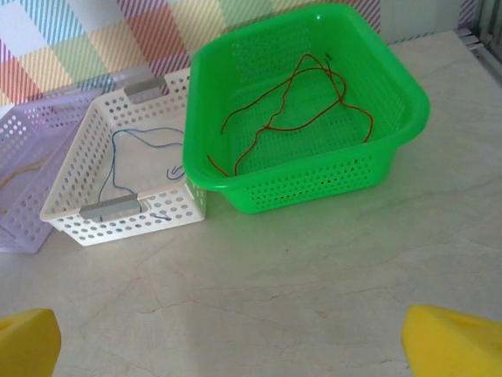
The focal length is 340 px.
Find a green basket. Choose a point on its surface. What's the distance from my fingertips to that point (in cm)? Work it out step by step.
Where the fingertips would meet: pixel (229, 325), depth ≈ 9.3 cm
Green basket: pixel (318, 161), depth ≈ 33.6 cm
Ahead = object depth - fingertip depth = 33.6 - 9.3 = 24.3 cm
Right of the fingertips ≈ 9.1 cm
Down from the fingertips ≈ -6.8 cm
Total distance = √(ahead² + right² + down²) = √(24.3² + 9.1² + (-6.8)²) = 26.8 cm
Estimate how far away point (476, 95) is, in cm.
45.6
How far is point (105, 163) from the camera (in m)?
0.61
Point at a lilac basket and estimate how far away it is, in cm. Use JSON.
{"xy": [37, 132], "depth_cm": 78.3}
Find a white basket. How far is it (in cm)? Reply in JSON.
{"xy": [170, 203], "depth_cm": 41.8}
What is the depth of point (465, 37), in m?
0.57
